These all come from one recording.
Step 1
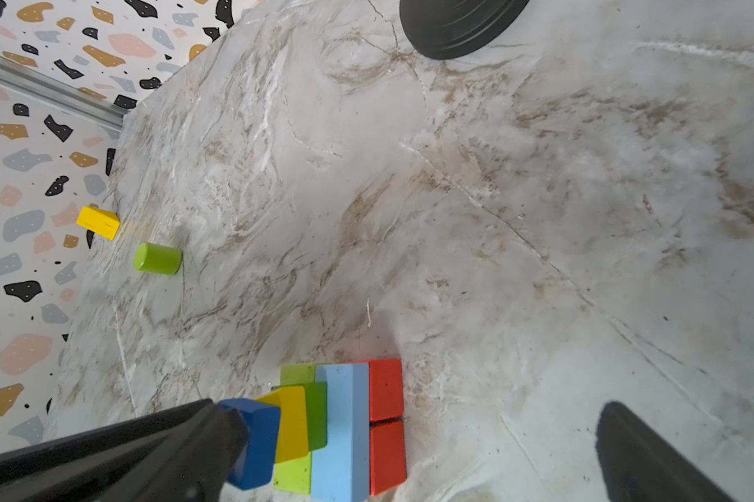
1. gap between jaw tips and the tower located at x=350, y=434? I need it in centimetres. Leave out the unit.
11.4
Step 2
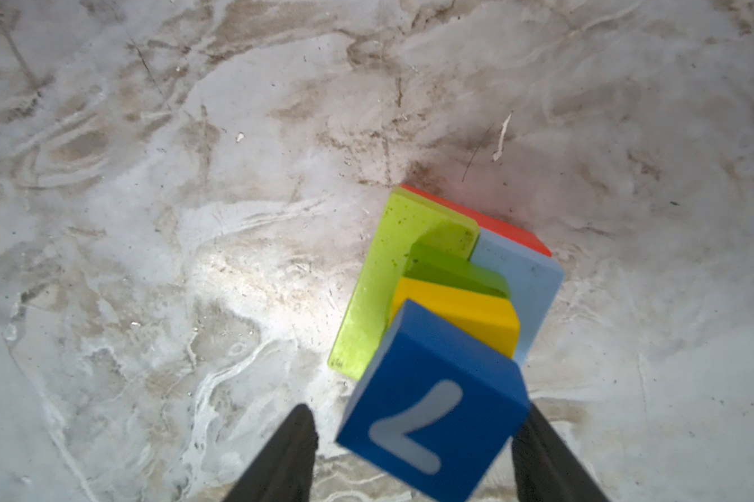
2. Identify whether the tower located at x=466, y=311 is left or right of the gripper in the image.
right
